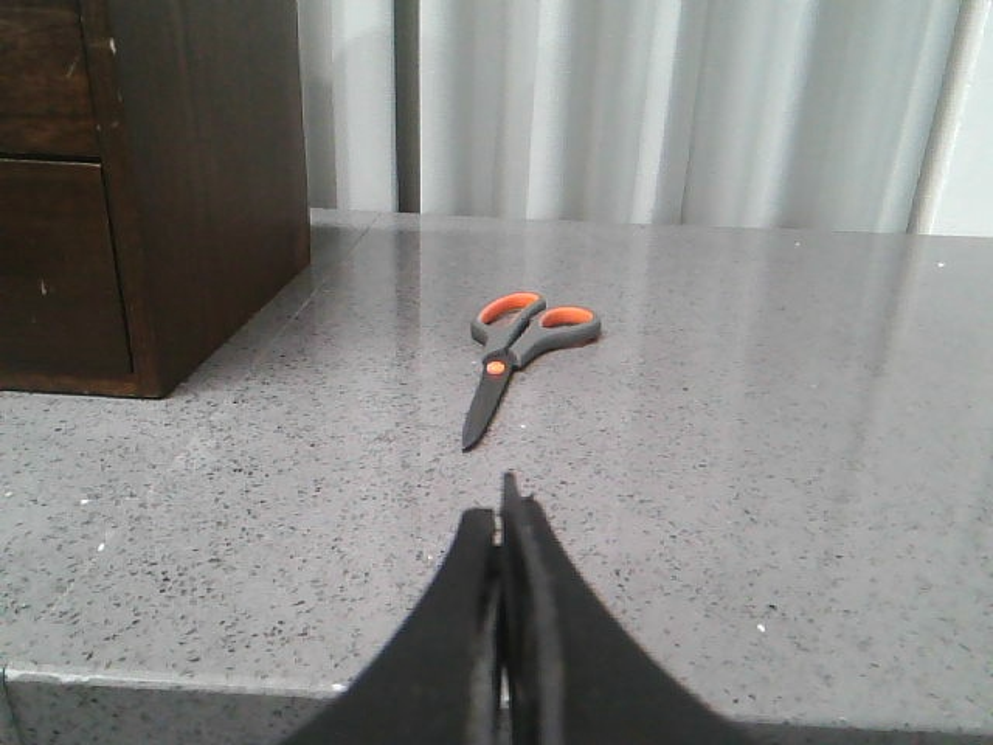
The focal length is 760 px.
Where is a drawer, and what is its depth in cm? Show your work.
Position in the image: (59, 294)
Opposite edges: (65, 163), (65, 373)
Apparent size = 373 − 163 = 210 px
Real size ≈ 10.1 cm
Depth = focal length × real size ÷ apparent size = 760 × 10.1 ÷ 210 = 36.6 cm
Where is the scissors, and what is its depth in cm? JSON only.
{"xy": [515, 329], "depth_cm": 45.8}
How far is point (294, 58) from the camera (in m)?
0.530
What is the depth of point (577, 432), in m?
0.362
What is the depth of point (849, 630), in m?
0.245
